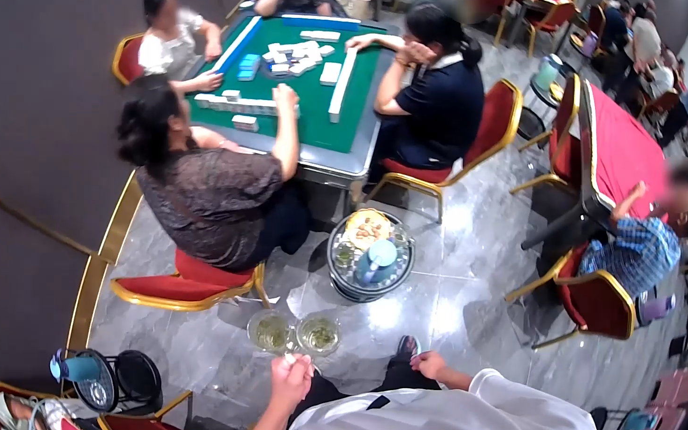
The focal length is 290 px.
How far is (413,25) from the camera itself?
2.444 feet

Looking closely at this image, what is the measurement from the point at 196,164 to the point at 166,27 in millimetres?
934

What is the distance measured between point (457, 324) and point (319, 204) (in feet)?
3.410

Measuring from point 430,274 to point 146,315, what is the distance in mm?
1648

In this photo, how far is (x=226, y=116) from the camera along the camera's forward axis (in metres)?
1.043

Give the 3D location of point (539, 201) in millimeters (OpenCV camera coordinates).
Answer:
(1314, -49, 1606)

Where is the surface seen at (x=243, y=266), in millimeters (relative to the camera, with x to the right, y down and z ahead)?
(-391, 211, 1079)

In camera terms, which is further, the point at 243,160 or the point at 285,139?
the point at 285,139

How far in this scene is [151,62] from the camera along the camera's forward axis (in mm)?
990

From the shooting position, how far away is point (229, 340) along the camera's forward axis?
1328 mm

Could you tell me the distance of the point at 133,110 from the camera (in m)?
0.513

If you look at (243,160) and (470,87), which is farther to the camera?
(470,87)

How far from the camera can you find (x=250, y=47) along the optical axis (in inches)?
46.08

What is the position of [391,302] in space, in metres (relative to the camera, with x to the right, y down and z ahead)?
(0.268, 0.488, 1.546)

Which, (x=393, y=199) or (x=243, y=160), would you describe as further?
(x=393, y=199)

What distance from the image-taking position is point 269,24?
1.289 m

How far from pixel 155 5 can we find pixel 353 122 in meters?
1.074

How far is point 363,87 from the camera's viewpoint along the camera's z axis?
41.40 inches

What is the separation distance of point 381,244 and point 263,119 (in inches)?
24.58

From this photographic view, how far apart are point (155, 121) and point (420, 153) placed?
1.032 meters

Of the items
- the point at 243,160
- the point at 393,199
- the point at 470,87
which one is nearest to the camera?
the point at 243,160

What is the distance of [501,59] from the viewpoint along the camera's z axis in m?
2.071

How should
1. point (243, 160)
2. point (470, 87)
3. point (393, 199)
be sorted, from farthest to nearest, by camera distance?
point (393, 199)
point (470, 87)
point (243, 160)
